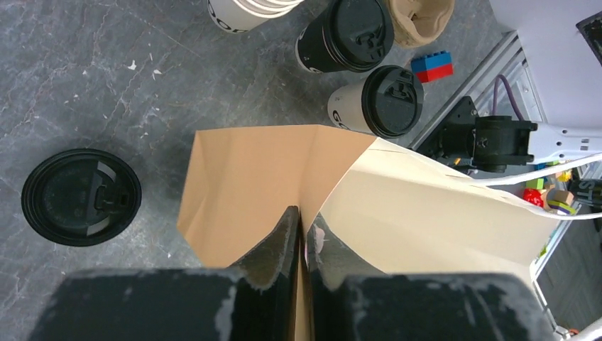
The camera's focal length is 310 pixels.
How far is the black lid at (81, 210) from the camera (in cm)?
29.4
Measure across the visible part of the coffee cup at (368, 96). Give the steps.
True size ~ 11.4 cm
Edge pixels: (338, 89), (421, 109)
Size in pixels = sqrt((421 - 338)**2 + (109 - 89)**2) = 85 px
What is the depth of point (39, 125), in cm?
31.0
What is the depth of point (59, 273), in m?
0.333
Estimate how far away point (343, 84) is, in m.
0.471
